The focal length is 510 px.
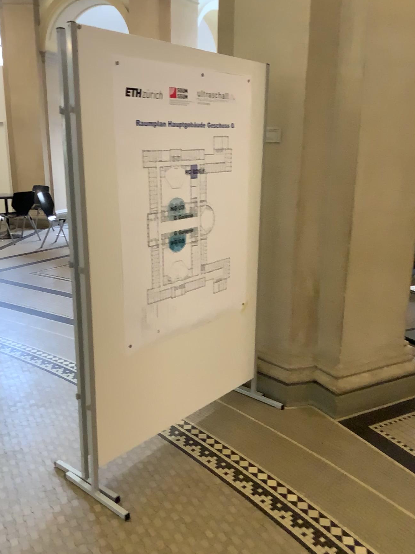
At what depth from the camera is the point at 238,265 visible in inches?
111

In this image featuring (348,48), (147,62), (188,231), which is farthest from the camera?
(348,48)

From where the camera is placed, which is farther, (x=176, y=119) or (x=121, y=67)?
(x=176, y=119)

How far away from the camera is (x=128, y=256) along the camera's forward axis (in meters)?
2.16

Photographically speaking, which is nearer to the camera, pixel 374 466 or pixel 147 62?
pixel 147 62

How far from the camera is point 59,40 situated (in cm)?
188

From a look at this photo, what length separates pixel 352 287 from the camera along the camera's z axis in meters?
2.90

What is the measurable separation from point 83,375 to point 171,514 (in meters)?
0.70

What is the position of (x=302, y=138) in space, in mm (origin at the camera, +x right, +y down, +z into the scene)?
(528, -764, 2821)

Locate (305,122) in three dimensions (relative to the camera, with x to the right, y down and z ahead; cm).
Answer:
(54, -85, 279)

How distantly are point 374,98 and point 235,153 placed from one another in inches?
31.1

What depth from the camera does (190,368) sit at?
2.64m

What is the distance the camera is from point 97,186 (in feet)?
6.47

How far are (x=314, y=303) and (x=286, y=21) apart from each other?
1573 mm

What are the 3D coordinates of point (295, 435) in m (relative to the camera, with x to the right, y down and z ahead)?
(0.48, 0.86, 2.77)

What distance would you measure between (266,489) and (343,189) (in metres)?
1.61

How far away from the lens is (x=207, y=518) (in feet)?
6.99

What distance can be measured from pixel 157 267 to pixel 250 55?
57.8 inches

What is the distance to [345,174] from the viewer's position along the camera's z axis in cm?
277

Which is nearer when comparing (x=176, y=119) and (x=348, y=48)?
(x=176, y=119)

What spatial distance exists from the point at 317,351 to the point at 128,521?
151 centimetres

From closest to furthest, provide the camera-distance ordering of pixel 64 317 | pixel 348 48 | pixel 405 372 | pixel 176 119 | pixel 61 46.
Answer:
pixel 61 46 → pixel 176 119 → pixel 348 48 → pixel 405 372 → pixel 64 317

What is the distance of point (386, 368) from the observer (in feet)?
10.4
